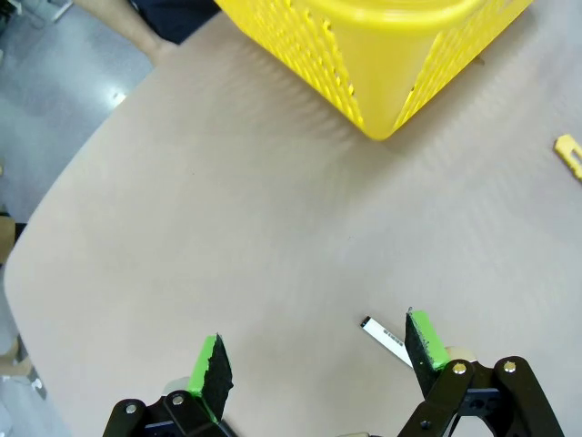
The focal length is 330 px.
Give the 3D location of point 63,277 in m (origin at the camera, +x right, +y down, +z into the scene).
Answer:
(-0.252, 0.061, 0.302)

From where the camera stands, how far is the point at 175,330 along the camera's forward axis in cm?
26.6

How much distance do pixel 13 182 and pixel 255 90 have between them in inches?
85.72

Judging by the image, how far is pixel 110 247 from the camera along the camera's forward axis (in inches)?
11.46

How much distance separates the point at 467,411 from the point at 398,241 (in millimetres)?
165

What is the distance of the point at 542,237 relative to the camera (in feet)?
0.70

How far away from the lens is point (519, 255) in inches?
8.52

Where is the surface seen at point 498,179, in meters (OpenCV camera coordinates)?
(0.168, -0.034, 0.227)

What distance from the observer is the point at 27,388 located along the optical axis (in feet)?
3.38

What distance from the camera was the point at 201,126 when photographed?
28.6 centimetres

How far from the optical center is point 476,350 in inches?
8.44

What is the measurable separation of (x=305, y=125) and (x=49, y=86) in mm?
2231

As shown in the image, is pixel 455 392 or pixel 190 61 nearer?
pixel 455 392

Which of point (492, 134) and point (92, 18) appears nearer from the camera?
point (492, 134)

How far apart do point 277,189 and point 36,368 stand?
0.38 meters

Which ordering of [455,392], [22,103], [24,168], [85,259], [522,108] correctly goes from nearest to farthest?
[455,392], [522,108], [85,259], [24,168], [22,103]

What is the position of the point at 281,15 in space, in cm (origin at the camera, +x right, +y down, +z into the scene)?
(-0.4, -10.7, 14.7)

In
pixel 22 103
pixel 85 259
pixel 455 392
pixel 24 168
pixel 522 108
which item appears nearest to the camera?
pixel 455 392

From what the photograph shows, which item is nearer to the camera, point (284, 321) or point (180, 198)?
point (284, 321)

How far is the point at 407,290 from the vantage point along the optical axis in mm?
233

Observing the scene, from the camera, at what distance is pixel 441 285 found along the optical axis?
0.23m

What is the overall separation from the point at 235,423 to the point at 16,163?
7.398 feet

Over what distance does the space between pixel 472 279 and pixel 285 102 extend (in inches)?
8.31
